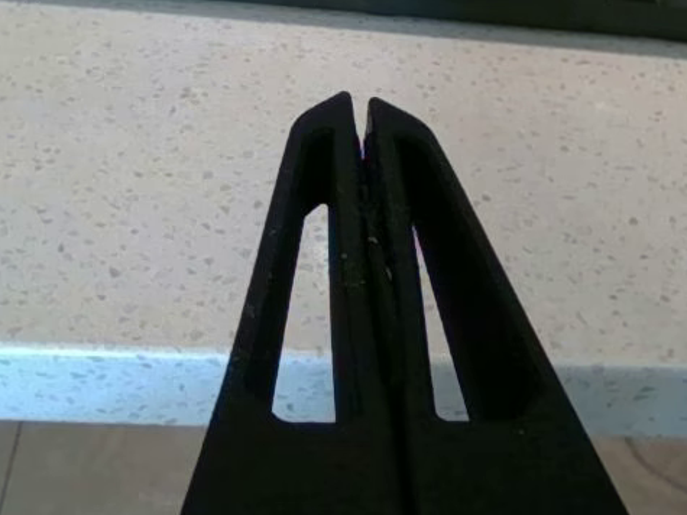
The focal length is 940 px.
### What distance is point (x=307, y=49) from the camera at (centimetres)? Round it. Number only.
40

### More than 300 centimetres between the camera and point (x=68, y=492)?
no

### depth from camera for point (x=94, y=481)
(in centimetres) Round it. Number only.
120

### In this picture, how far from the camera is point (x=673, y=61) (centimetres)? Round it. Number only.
41

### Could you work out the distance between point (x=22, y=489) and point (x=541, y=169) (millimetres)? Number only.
1015

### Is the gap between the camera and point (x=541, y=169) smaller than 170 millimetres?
no

